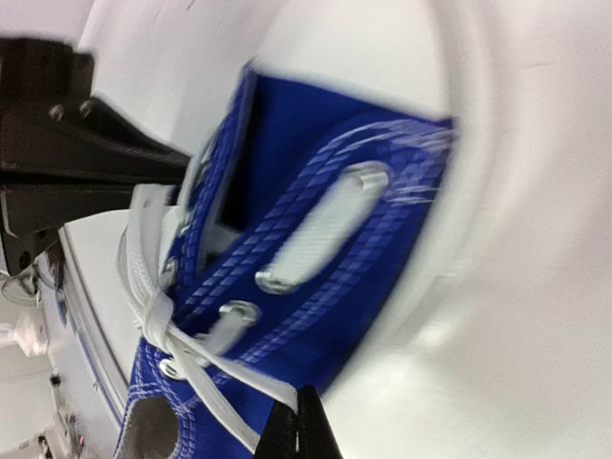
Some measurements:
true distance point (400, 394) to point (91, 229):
36.2 cm
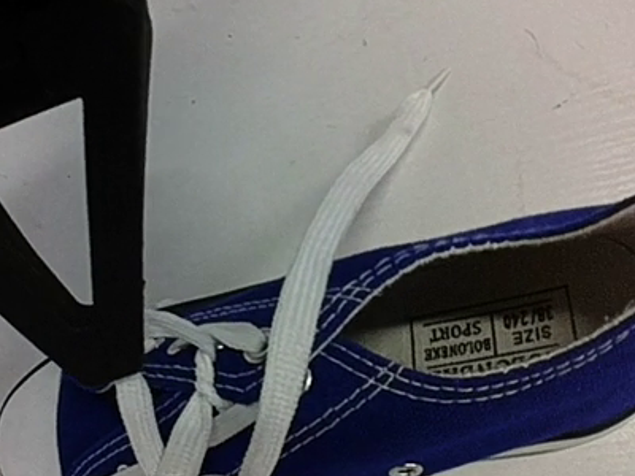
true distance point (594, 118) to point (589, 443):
11.1 cm
